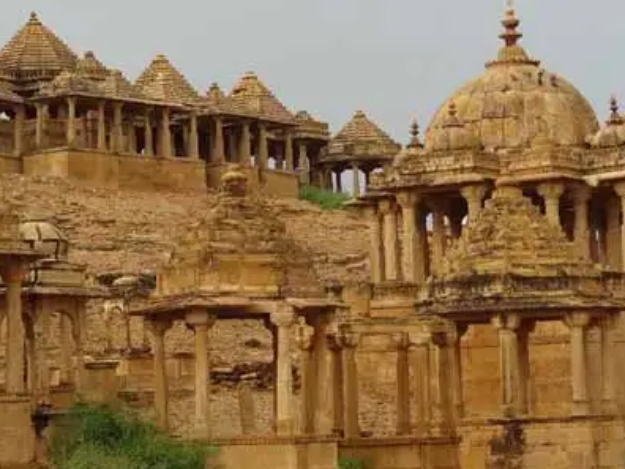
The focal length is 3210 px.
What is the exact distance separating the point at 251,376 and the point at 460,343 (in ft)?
14.2

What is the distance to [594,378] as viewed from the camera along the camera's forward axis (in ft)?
159

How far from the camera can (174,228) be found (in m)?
68.8

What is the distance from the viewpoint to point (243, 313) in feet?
140

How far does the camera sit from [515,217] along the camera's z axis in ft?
159

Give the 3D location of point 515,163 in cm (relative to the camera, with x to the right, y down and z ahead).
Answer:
(371, -130, 5893)

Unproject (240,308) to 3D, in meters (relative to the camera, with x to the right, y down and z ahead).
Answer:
(-0.95, 0.98, 42.40)

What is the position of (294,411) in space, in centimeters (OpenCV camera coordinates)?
(-25, 239, 4344)

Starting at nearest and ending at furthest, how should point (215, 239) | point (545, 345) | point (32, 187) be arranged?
point (215, 239) < point (545, 345) < point (32, 187)

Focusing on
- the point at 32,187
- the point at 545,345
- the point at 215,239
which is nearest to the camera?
the point at 215,239

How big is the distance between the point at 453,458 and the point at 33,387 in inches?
254

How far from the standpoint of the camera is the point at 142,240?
66.6m

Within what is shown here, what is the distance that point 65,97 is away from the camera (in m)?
75.0

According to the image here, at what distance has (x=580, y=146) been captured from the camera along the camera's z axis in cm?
6033

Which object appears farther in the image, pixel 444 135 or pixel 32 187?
pixel 32 187

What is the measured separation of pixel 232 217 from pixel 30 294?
6.68 metres

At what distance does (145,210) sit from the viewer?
70256mm

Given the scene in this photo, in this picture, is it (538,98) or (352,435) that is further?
(538,98)

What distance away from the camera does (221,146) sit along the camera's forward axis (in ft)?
262

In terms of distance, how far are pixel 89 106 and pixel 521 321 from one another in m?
30.2

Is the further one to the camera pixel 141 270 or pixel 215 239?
pixel 141 270

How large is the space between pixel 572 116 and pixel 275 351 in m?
18.6

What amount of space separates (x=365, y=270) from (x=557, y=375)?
15.3 m
